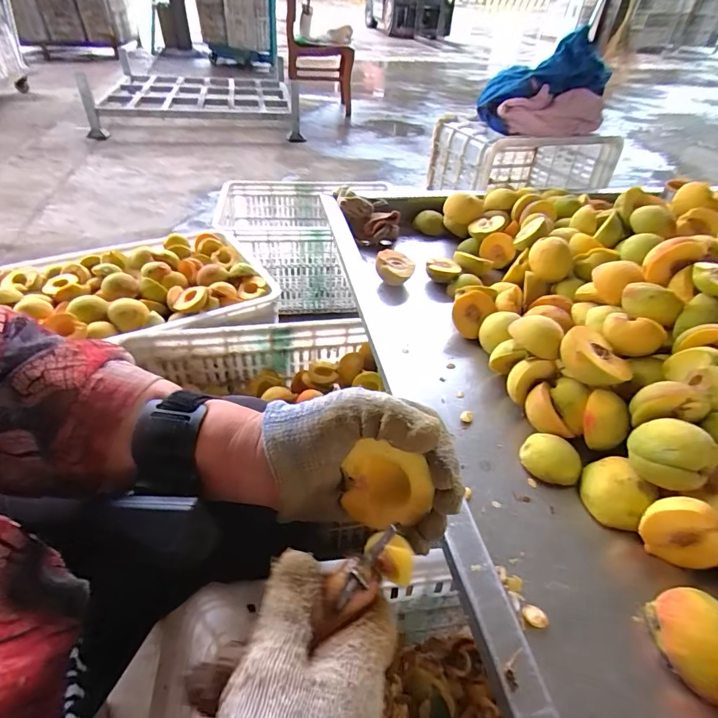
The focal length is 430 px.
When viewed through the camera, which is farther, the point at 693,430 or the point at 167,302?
the point at 167,302

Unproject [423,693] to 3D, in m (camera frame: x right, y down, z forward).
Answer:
(0.078, 0.408, 0.523)

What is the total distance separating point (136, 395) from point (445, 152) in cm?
105.3

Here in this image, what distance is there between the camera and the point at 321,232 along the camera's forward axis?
1104 millimetres

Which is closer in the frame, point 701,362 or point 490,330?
point 701,362

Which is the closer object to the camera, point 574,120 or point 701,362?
point 701,362

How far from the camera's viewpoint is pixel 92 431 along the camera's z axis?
0.809 feet

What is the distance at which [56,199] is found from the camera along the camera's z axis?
5.866 ft

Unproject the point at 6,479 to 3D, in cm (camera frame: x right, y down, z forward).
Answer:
(-21.4, 7.3, 26.1)

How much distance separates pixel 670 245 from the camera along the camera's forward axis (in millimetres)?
476

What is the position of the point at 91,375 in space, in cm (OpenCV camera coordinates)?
(-15.8, 1.0, 25.4)

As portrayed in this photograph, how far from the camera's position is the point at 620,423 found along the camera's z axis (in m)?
0.414

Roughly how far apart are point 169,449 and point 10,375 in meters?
0.097

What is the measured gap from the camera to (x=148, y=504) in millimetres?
237

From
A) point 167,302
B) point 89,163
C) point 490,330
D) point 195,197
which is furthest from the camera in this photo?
point 89,163

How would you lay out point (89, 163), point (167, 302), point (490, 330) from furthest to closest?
1. point (89, 163)
2. point (167, 302)
3. point (490, 330)

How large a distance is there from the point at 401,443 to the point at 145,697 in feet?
2.059

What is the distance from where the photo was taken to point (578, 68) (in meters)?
0.898

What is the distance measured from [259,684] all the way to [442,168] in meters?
1.148

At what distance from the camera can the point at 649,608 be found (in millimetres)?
327

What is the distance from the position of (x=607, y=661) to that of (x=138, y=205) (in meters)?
2.082

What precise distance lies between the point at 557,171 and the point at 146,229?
4.686ft

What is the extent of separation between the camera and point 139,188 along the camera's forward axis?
1935 millimetres
